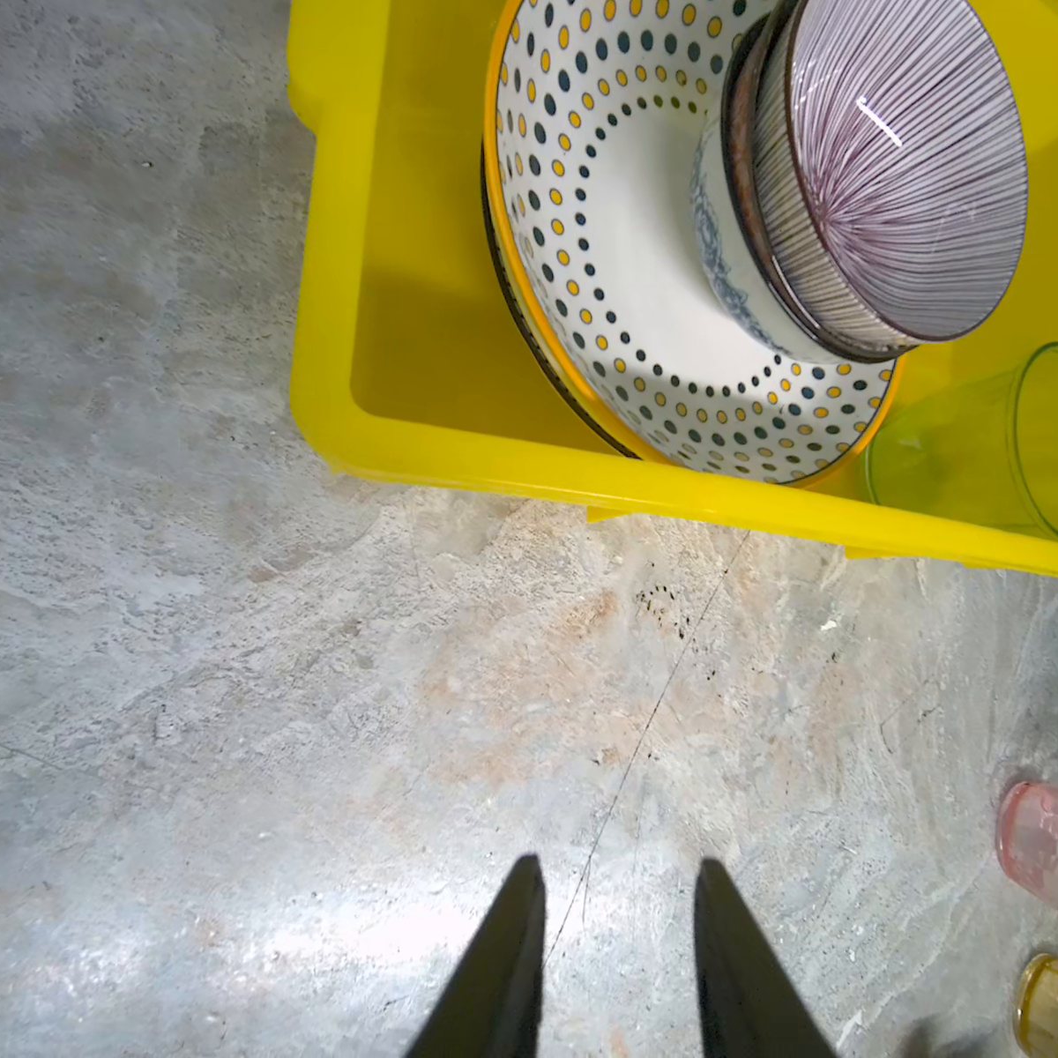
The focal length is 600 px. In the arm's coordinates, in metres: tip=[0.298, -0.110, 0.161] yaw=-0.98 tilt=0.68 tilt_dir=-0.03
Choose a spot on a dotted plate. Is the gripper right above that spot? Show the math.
Dotted plate: pixel (607, 78)
Going straight down, the gripper lands at: (440, 710)
Offset right in the picture ≈ 0.052 m
Offset up in the picture ≈ 0.230 m
Picture right, in the arm's axes = (cos(yaw), sin(yaw)) = (cos(-0.98), sin(-0.98)) = (0.557, -0.830)
Picture up, in the arm's axes = (-sin(yaw), cos(yaw)) = (0.830, 0.557)
Move = offset right · picture right + offset up · picture up = 0.052 · (0.557, -0.830) + 0.230 · (0.830, 0.557) = (0.220, 0.085) m
New position = tip + move = (0.298, -0.110) + (0.220, 0.085) = (0.518, -0.025) m
Length of the move = √(0.220² + 0.085²) = 0.236 m
Lined up (within 0.02 m)? 0.236 ≥ 0.02, so no
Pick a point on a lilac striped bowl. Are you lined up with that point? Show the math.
Lilac striped bowl: pixel (890, 160)
Going straight down, the gripper lands at: (440, 710)
Offset right in the picture ≈ 0.150 m
Offset up in the picture ≈ 0.199 m
Picture right, in the arm's axes = (cos(yaw), sin(yaw)) = (cos(-0.98), sin(-0.98)) = (0.557, -0.830)
Picture up, in the arm's axes = (-sin(yaw), cos(yaw)) = (0.830, 0.557)
Move = offset right · picture right + offset up · picture up = 0.150 · (0.557, -0.830) + 0.199 · (0.830, 0.557) = (0.249, -0.014) m
New position = tip + move = (0.298, -0.110) + (0.249, -0.014) = (0.547, -0.124) m
Length of the move = √(0.249² + (-0.014)²) = 0.249 m
Lined up (within 0.02 m)? 0.249 ≥ 0.02, so no
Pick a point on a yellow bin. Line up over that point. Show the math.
Yellow bin: pixel (373, 56)
Going straight down, the gripper lands at: (440, 710)
Offset right in the picture ≈ -0.035 m
Offset up in the picture ≈ 0.161 m
Picture right, in the arm's axes = (cos(yaw), sin(yaw)) = (cos(-0.98), sin(-0.98)) = (0.557, -0.830)
Picture up, in the arm's axes = (-sin(yaw), cos(yaw)) = (0.830, 0.557)
Move = offset right · picture right + offset up · picture up = -0.035 · (0.557, -0.830) + 0.161 · (0.830, 0.557) = (0.114, 0.119) m
New position = tip + move = (0.298, -0.110) + (0.114, 0.119) = (0.412, 0.009) m
Length of the move = √(0.114² + 0.119²) = 0.165 m
Lined up already (within 0.02 m)? 0.165 ≥ 0.02, so no
